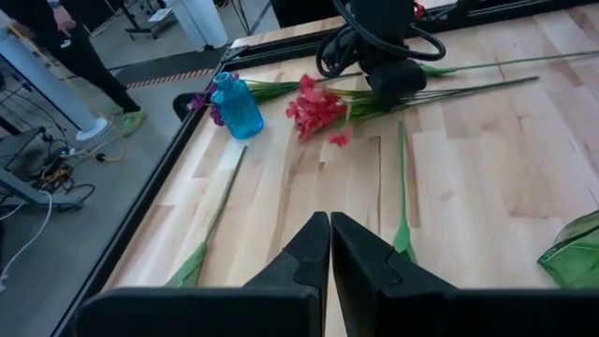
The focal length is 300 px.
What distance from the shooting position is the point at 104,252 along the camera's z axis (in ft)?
1.376

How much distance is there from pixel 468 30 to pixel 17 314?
2.267 m

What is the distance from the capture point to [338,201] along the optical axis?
38.7cm

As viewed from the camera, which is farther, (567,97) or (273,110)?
(273,110)

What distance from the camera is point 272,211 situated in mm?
407

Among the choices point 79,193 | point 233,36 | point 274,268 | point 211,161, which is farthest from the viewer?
point 233,36

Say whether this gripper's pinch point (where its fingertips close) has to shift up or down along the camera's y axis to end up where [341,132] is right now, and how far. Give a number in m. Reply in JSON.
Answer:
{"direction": "up", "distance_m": 0.079}

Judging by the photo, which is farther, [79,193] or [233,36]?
[233,36]

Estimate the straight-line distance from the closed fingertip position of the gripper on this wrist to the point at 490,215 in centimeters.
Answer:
28.4

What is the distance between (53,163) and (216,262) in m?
2.830

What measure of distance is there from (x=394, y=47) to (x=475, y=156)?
16.7 cm

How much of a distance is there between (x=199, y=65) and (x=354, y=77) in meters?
2.778

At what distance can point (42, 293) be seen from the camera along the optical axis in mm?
1597

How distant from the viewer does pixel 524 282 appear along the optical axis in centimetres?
27.0

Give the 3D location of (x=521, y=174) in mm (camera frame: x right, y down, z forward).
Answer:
(248, 4, 339)

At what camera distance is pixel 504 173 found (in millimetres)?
346

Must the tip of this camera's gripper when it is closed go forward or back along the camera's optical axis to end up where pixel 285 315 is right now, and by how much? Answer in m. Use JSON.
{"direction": "back", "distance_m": 0.074}

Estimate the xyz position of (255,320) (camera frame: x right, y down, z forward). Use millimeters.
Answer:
(-5, 18, 36)

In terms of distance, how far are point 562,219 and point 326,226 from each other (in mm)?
325

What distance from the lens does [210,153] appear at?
0.530 meters

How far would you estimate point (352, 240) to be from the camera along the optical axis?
0.080 metres

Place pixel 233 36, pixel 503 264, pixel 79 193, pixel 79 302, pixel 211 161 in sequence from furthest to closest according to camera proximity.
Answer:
1. pixel 233 36
2. pixel 79 193
3. pixel 211 161
4. pixel 79 302
5. pixel 503 264

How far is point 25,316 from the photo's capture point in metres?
1.526

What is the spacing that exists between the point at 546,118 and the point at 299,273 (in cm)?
45.4

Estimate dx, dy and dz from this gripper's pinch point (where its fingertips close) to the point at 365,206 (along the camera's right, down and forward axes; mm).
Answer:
(67, 24, 261)

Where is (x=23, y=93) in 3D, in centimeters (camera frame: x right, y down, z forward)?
(-301.3, -84.7, 324.9)
